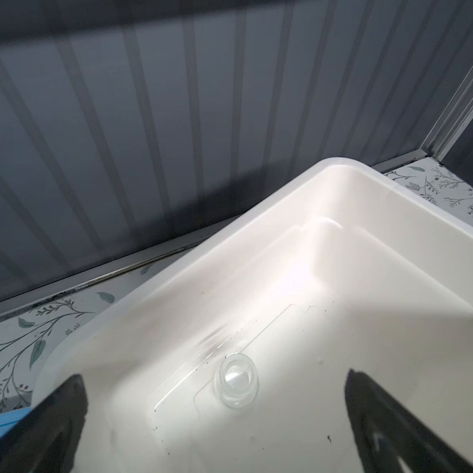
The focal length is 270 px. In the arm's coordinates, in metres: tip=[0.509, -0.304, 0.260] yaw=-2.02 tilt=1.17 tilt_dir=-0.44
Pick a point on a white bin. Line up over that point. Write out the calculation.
White bin: pixel (346, 278)
Spot straight below the gripper: (220, 447)
Offset right in the picture ≈ 0.162 m
Offset up in the picture ≈ 0.155 m
Picture right, in the arm's axes = (cos(yaw), sin(yaw)) = (cos(-2.02), sin(-2.02)) = (-0.434, -0.901)
Picture up, in the arm's axes = (-sin(yaw), cos(yaw)) = (0.901, -0.434)
Move = offset right · picture right + offset up · picture up = 0.162 · (-0.434, -0.901) + 0.155 · (0.901, -0.434) = (0.069, -0.213) m
Goal = tip + move = (0.509, -0.304) + (0.069, -0.213) = (0.578, -0.517) m
Length of the move = √(0.069² + (-0.213)²) = 0.224 m
Lined up before moving (within 0.02 m)? 0.224 ≥ 0.02, so no
